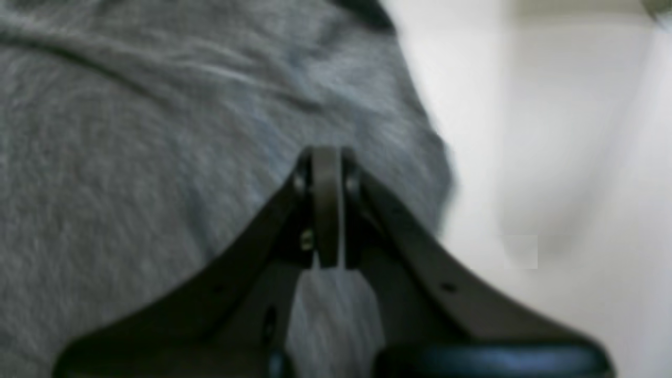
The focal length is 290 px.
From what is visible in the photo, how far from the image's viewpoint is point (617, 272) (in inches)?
7.96

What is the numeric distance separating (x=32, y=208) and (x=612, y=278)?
0.35 meters

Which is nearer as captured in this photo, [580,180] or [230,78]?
[230,78]

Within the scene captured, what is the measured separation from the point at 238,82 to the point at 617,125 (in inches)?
10.72

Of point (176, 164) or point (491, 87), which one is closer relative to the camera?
point (176, 164)

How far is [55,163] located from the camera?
14.1cm

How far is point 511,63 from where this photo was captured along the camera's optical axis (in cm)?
20.0

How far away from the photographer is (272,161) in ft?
0.52

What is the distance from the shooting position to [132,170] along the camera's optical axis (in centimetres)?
14.6

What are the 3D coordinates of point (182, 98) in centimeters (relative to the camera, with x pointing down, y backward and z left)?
(-4.8, -15.3, 8.2)

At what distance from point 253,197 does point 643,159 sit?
288mm

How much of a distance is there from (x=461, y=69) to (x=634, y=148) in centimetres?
15.4

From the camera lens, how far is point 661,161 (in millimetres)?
220

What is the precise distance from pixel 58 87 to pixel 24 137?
29 mm

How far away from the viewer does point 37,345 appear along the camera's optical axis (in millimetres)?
135

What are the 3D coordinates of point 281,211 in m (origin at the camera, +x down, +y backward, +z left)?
(0.006, -0.083, 0.016)

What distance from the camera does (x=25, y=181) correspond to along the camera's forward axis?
0.453 ft

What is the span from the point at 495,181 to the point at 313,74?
135 mm

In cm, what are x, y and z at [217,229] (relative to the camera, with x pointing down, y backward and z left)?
(2.1, -15.1, 6.3)

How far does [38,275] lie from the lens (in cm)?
13.6

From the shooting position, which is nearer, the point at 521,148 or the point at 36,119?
the point at 36,119
